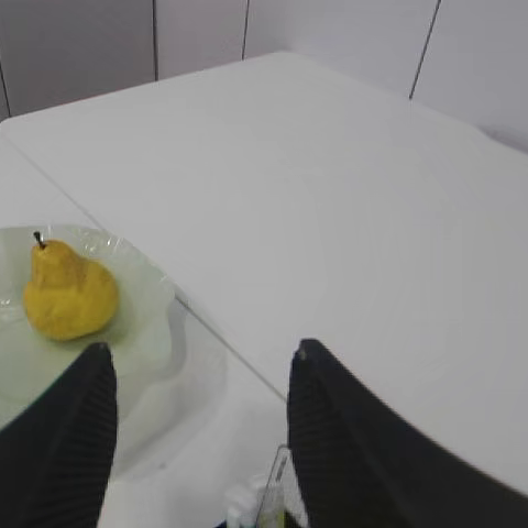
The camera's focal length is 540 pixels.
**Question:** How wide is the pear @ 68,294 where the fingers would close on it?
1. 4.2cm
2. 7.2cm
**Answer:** 2

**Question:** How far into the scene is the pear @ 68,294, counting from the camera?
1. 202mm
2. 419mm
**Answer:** 2

